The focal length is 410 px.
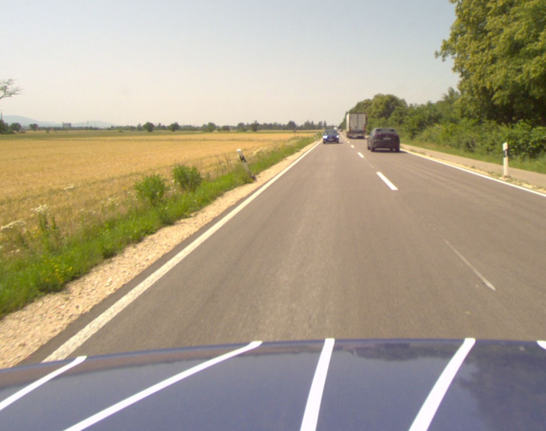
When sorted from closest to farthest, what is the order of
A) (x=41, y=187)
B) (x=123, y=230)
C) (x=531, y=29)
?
(x=123, y=230), (x=41, y=187), (x=531, y=29)

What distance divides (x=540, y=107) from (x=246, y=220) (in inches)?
940

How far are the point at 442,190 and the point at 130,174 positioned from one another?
11.4 metres

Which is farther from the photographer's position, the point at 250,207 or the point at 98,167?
the point at 98,167

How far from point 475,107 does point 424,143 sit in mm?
12158

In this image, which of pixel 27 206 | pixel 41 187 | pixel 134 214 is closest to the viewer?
pixel 134 214

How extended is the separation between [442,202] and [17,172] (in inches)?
686

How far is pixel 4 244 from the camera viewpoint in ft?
23.3

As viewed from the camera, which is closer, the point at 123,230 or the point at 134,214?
the point at 123,230

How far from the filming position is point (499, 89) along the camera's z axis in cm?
2363

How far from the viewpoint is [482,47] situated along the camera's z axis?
24.6m

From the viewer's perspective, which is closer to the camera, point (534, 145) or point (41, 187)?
point (41, 187)

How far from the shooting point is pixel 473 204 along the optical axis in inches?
340

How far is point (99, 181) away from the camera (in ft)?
47.8

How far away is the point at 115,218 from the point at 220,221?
207 cm

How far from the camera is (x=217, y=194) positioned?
1112 cm

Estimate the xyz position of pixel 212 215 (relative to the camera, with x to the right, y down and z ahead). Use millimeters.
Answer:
(-1179, -48, 9169)

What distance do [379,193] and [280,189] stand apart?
117 inches

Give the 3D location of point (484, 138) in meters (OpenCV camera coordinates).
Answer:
(14.27, -5.00, 25.58)

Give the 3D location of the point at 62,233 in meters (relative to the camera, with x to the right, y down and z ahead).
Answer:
(-3.44, 0.22, 7.73)

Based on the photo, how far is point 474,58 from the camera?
80.1ft

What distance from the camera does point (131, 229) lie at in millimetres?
8009

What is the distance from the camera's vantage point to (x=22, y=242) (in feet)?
24.1
